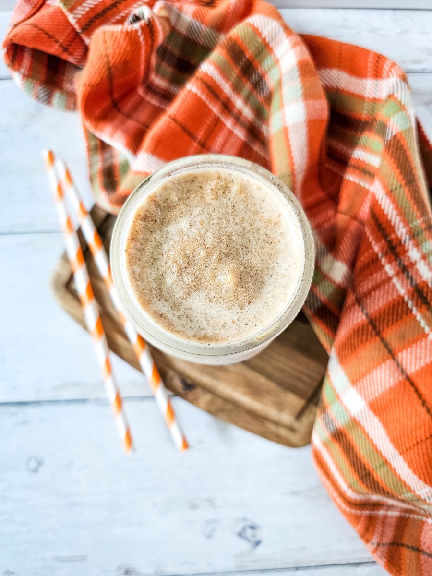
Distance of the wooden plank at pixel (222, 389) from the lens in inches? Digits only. 16.8
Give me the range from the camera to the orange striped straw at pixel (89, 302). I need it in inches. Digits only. 16.4
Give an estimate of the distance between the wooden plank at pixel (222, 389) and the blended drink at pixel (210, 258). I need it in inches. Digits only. 3.5
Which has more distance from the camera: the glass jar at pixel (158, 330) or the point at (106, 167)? point at (106, 167)
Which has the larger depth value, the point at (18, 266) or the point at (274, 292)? point at (18, 266)
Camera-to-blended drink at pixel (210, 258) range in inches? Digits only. 14.7
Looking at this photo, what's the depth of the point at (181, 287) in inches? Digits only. 14.7
